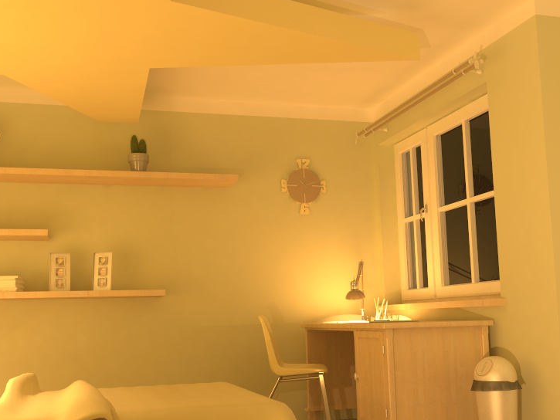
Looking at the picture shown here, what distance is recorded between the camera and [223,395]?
3032 millimetres

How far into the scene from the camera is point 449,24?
3978 mm

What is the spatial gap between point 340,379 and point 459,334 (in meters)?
1.35

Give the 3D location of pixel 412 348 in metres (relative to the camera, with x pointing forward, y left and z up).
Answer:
(3.74, -0.72, -0.76)

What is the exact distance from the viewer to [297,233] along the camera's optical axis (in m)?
5.20

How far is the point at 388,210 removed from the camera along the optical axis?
5.40 metres

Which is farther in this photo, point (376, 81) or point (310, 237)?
point (310, 237)

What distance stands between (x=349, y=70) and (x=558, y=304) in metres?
2.08

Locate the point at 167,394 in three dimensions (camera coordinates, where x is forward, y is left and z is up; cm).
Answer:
(316, 53, -86)

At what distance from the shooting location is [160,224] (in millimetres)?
4908

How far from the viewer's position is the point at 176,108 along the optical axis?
508cm

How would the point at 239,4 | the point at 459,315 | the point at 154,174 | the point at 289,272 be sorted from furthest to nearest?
1. the point at 289,272
2. the point at 154,174
3. the point at 459,315
4. the point at 239,4

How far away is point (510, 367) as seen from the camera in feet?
11.5

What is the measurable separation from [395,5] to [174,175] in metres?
1.86

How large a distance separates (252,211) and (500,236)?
6.27 ft

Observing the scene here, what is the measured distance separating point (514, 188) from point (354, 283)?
54.6 inches

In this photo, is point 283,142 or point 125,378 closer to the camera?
point 125,378

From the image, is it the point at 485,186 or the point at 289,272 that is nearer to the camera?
the point at 485,186

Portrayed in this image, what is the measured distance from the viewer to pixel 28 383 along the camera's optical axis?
10.7ft

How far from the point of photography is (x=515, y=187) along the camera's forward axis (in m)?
3.77

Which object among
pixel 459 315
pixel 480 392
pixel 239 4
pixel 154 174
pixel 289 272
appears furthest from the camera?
pixel 289 272

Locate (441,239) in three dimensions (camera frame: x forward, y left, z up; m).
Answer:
(4.76, -1.12, -0.21)

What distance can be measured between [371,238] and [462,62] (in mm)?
1603
